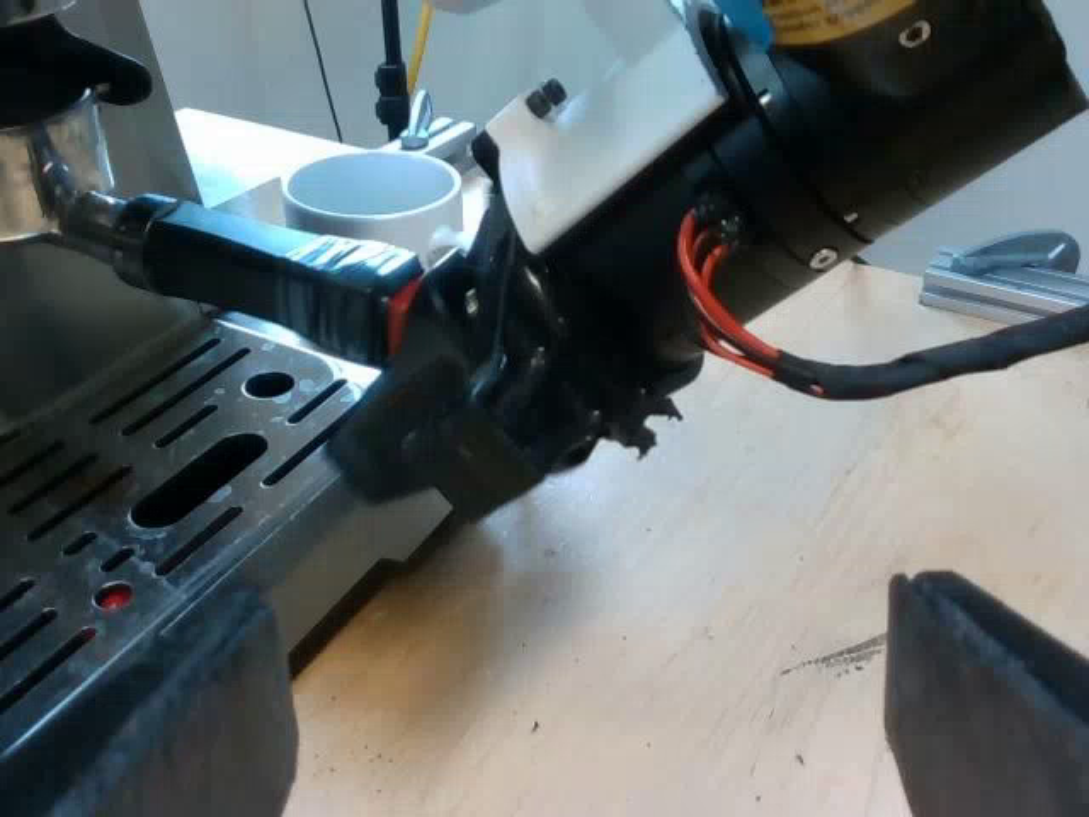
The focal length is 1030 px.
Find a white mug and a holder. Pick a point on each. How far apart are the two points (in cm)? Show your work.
White mug: at (375, 196), depth ≈ 50.8 cm
Holder: at (70, 181), depth ≈ 28.8 cm
Difference across the image ≈ 6.5 cm
Depth difference = 50.8 - 28.8 = 22.0 cm
Distance = √(difference across the image² + depth difference²) = √(6.5² + 22.0²) = 22.9 cm
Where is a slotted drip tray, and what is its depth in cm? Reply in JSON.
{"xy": [153, 485], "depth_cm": 35.1}
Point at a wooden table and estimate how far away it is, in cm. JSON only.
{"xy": [766, 545], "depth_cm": 41.6}
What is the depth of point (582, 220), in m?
0.228
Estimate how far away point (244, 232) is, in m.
0.275
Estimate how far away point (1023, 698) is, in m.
0.089
